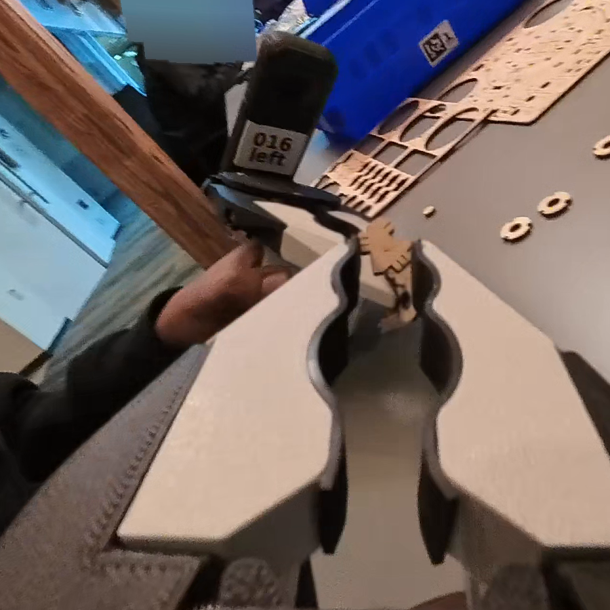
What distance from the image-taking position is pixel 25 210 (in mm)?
5208

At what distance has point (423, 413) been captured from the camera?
23.1 centimetres

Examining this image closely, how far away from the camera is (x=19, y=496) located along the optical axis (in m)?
0.318

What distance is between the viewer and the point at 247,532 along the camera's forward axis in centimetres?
6.7

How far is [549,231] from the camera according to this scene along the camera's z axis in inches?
10.09

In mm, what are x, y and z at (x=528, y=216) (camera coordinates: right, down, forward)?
(127, -50, 278)

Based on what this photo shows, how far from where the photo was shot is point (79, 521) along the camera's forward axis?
0.235 feet

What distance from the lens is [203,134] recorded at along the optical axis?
2.223m

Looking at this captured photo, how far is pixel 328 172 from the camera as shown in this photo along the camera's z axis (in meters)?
0.560

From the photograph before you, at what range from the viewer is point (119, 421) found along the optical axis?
0.086 m
